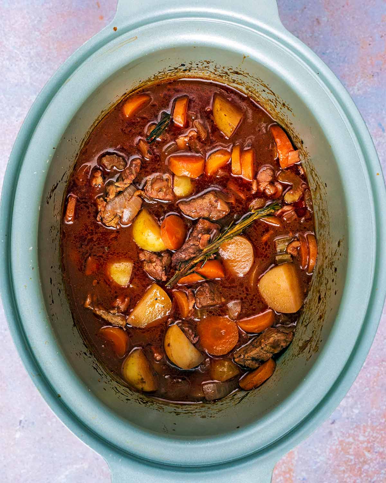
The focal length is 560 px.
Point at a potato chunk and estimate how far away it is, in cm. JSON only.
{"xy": [282, 288], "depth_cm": 41.1}
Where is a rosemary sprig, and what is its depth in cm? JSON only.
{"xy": [222, 239], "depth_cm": 40.1}
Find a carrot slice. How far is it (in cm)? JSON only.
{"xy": [283, 147], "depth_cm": 41.4}
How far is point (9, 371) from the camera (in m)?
0.47
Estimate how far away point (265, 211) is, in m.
0.40
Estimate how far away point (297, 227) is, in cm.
42.1
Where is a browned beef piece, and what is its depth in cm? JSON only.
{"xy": [262, 347], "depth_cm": 40.6}
